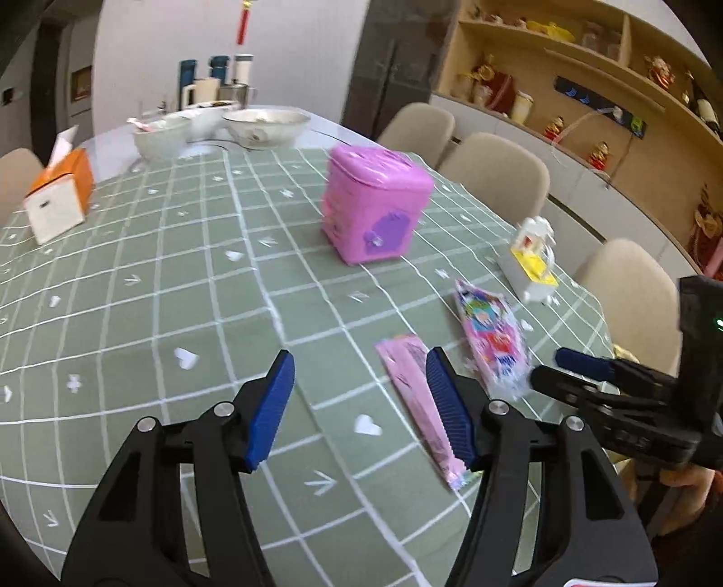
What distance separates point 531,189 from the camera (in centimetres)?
73.8

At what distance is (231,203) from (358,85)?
1.836 metres

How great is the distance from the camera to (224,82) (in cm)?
66.9

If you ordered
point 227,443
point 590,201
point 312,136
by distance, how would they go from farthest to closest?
point 590,201 → point 312,136 → point 227,443

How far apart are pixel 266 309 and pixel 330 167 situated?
5.29 inches

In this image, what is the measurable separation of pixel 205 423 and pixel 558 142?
1464mm

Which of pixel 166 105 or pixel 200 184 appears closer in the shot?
pixel 200 184

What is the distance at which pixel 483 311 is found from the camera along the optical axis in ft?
0.761

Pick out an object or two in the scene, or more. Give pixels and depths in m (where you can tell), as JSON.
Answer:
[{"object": "long pale pink wrapper", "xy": [417, 401], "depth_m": 0.170}, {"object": "orange tissue box", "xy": [61, 193]}, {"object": "pink lidded bin", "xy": [372, 208], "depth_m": 0.211}]

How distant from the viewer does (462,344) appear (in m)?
0.215

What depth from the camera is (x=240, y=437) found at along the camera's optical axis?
2.54 inches

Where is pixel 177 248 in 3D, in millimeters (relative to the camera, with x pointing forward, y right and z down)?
(222, -173, -38)

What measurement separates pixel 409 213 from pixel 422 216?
0.149 m

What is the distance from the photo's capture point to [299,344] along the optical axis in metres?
0.183

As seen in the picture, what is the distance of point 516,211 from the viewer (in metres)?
0.781

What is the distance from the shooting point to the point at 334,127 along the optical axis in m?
0.711

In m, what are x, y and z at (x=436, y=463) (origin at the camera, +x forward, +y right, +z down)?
(0.139, 0.047, 0.107)

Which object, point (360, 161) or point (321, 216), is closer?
point (360, 161)
